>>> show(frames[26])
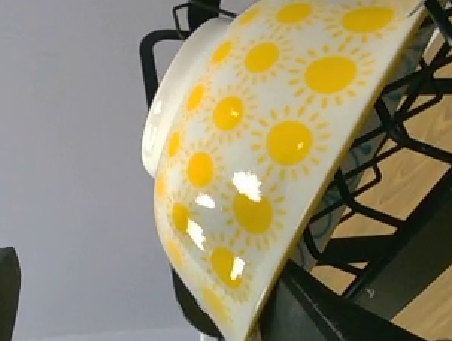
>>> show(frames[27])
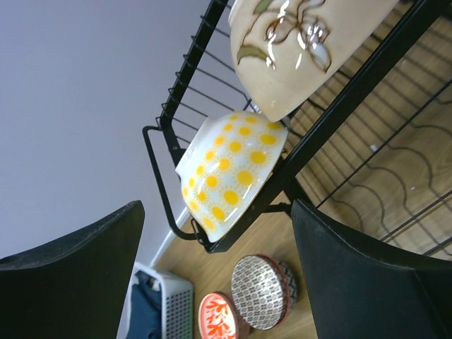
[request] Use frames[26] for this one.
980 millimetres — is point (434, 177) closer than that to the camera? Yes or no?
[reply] yes
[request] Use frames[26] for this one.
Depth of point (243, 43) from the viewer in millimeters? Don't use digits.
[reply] one hundred twenty-eight millimetres
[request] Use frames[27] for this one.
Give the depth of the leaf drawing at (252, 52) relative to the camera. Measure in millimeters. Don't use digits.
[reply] one hundred fifty millimetres
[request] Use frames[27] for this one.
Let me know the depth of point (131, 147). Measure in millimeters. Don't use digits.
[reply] five hundred sixty-one millimetres
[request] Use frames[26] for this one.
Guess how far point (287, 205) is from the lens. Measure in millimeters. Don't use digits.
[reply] one hundred thirteen millimetres
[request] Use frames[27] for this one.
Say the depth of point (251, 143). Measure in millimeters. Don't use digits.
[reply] one hundred eighty-six millimetres
